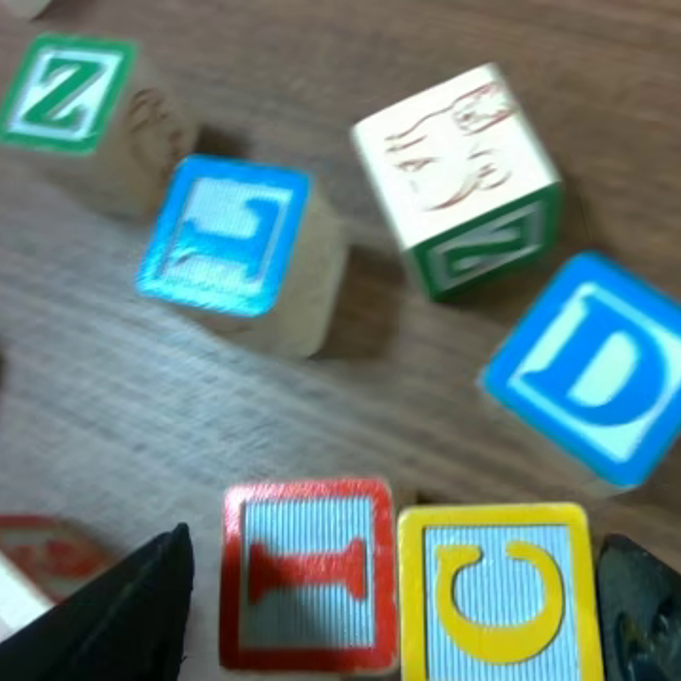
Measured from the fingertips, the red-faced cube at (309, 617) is 0.6 inches away.
